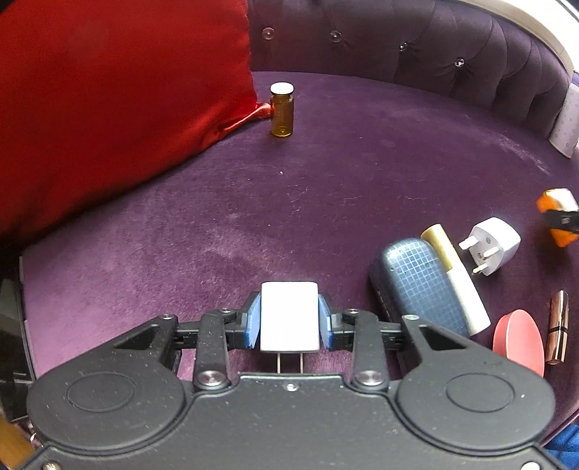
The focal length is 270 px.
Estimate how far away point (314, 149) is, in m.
0.238
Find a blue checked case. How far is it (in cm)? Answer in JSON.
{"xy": [416, 285], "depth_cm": 15.0}
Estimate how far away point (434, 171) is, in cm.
23.5
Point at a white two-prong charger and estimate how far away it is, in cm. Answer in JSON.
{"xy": [289, 314], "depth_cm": 14.0}
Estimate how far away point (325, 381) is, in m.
0.060
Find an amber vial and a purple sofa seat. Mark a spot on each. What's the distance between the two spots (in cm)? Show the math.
Amber vial: at (282, 110), depth ≈ 22.3 cm
Purple sofa seat: at (325, 188), depth ≈ 21.6 cm
Gap across the image ≈ 8.2 cm
Depth gap = 22.3 - 21.6 = 0.7 cm
Distance = sqrt(gap across the image^2 + depth gap^2) = sqrt(8.2^2 + 0.7^2) = 8.2 cm
